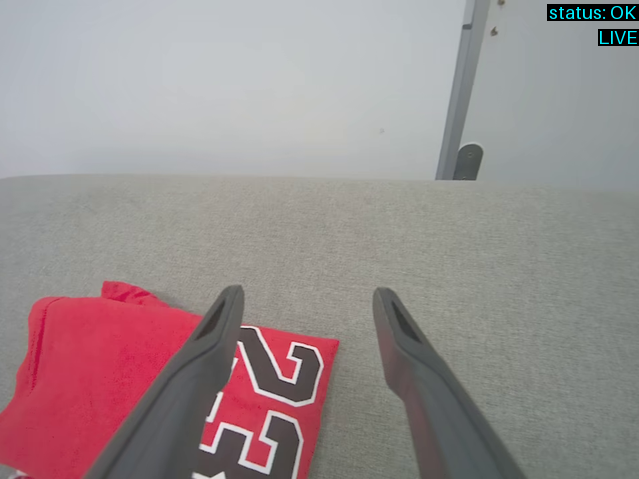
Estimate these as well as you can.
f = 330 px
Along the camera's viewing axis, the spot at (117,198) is 42.6 centimeters out.
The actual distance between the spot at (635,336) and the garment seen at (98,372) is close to 38.2 centimeters.
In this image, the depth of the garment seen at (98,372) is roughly 21.1 centimeters.
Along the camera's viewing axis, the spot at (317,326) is 26.4 centimeters out.
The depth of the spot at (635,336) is 24.3 centimeters.
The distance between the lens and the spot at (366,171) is 65.0 centimeters.
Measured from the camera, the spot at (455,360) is 23.9 centimeters away.
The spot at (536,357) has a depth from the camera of 23.6 centimeters.
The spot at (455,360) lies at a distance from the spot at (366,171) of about 46.6 centimeters.
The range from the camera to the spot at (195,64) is 54.9 centimeters.
